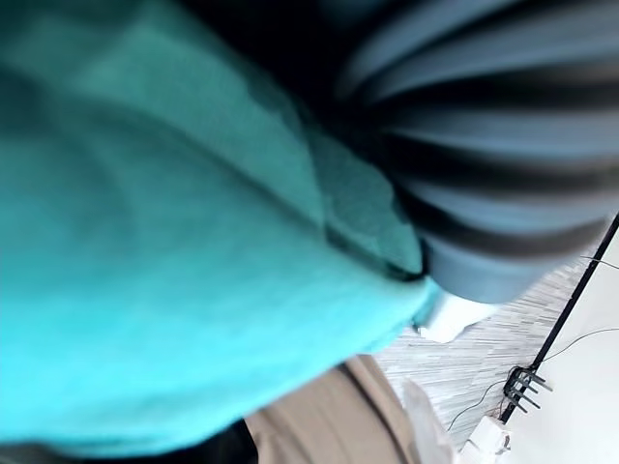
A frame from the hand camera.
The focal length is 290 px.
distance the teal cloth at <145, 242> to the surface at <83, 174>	13 mm
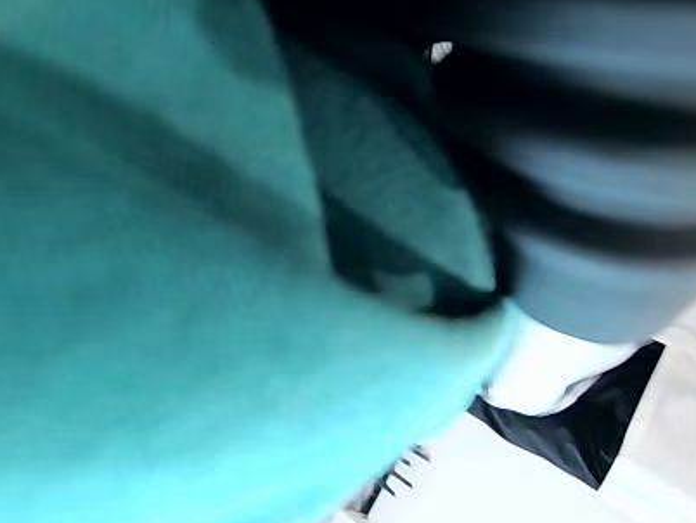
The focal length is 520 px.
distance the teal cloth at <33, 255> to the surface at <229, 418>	28 mm
